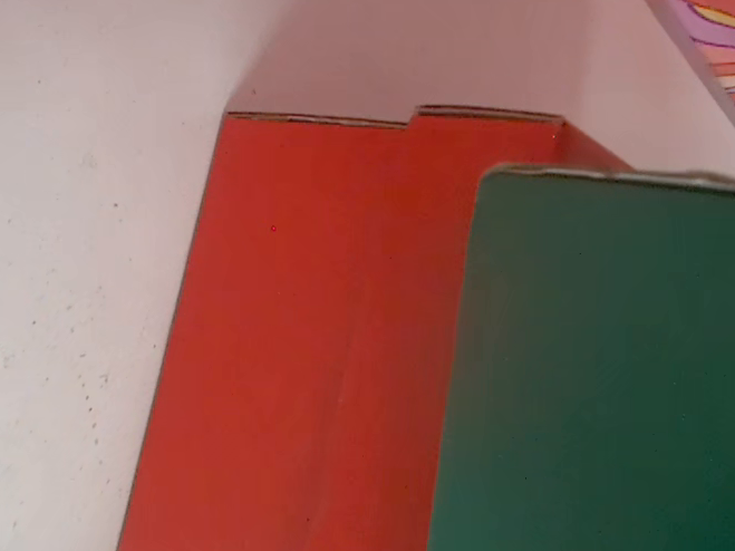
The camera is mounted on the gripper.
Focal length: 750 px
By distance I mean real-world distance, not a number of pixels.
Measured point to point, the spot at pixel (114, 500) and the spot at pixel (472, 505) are 13 centimeters apart.
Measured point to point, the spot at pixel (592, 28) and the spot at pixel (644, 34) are 6 centimeters apart.
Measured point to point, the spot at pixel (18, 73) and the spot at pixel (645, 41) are 40 centimeters apart.
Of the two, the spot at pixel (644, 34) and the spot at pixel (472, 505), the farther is the spot at pixel (644, 34).
